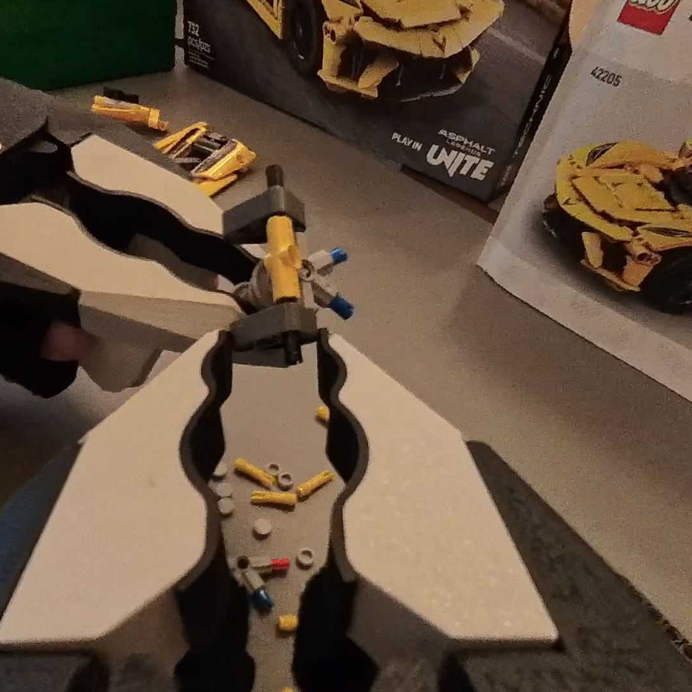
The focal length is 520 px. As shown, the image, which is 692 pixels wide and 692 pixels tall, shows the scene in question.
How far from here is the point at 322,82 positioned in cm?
50.1

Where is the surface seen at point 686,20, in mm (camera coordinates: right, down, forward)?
(150, -145, 276)

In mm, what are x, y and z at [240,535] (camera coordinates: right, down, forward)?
(-49, 86, 219)

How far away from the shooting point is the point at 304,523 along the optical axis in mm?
228

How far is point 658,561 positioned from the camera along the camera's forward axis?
0.813 feet

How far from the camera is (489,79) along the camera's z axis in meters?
0.419

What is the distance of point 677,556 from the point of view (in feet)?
0.825

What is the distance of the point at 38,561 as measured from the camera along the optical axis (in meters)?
0.065

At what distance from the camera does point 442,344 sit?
0.332 m

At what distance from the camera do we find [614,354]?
0.348 metres

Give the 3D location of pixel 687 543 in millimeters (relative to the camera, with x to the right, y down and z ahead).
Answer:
(155, 95, 258)

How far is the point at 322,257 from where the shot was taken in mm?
155
